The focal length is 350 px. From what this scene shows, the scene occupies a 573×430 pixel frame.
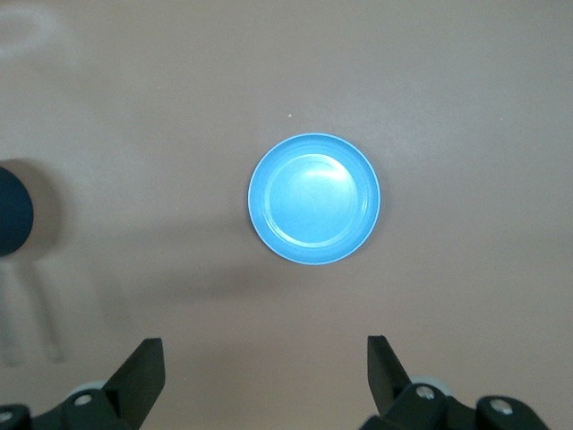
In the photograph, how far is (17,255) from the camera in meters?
0.583

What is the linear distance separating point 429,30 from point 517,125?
0.191 metres

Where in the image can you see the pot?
(13, 216)

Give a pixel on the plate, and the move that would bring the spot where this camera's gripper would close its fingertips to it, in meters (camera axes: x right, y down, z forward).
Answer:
(314, 197), offset (0.051, -0.089, 0.369)

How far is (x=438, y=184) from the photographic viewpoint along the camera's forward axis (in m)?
0.526

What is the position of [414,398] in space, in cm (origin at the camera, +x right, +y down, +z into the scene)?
(3.7, 5.3, 10.1)

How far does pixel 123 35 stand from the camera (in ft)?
1.736

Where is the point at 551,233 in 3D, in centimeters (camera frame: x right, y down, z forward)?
(40.2, 2.6, 52.4)

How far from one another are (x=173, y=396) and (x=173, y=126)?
17.91 inches

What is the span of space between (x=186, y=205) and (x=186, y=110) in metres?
0.148

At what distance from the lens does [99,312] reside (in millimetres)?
585

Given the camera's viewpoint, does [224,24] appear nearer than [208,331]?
Yes

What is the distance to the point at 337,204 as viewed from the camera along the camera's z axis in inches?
20.92

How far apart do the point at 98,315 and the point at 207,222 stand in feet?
0.832

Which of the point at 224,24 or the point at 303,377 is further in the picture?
the point at 303,377

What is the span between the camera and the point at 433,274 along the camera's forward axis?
0.542 metres

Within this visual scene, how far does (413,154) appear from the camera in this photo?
20.61 inches

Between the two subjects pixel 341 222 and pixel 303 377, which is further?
pixel 303 377

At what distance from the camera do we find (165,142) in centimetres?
54.6
